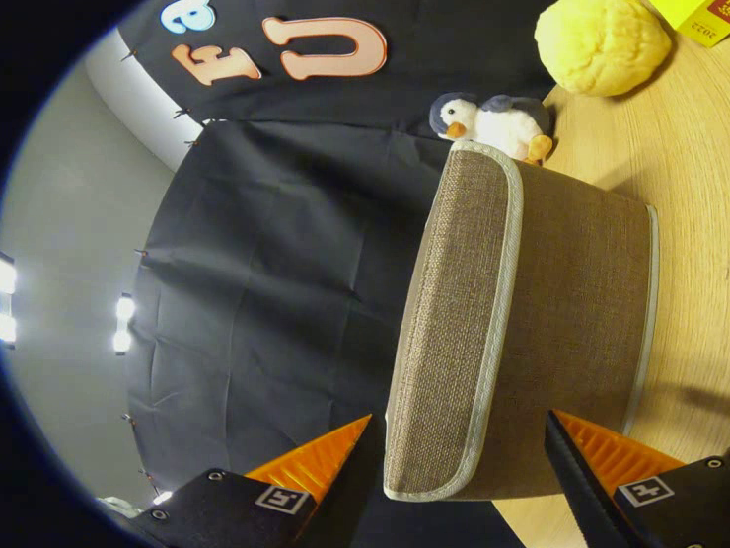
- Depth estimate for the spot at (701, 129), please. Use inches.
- about 4.7 inches
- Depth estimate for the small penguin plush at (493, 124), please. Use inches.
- about 17.4 inches
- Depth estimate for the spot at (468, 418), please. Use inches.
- about 6.1 inches
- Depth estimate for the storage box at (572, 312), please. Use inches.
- about 6.9 inches
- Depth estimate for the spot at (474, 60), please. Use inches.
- about 22.7 inches
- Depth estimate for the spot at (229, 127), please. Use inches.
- about 47.8 inches
